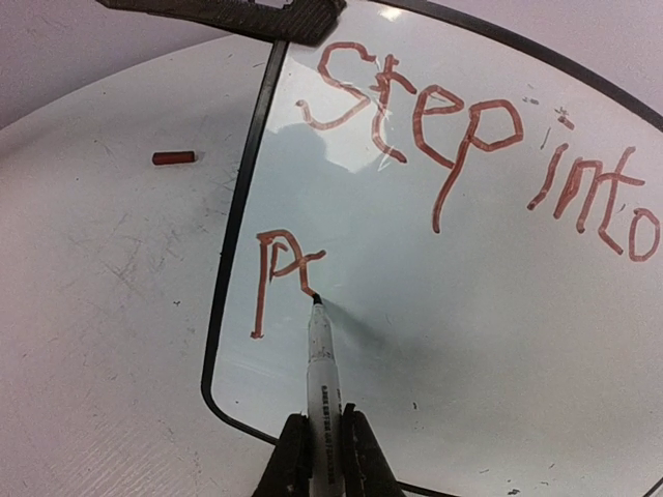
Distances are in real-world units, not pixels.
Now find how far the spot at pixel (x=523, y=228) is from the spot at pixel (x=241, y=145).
31.2cm.
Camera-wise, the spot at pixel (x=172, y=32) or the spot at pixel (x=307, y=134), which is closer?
The spot at pixel (x=307, y=134).
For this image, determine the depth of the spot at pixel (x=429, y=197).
11.8cm.
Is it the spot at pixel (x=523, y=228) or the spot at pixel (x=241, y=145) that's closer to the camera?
The spot at pixel (x=523, y=228).
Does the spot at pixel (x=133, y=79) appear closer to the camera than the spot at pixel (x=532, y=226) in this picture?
No.
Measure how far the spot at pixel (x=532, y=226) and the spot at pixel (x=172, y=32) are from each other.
62.8cm.
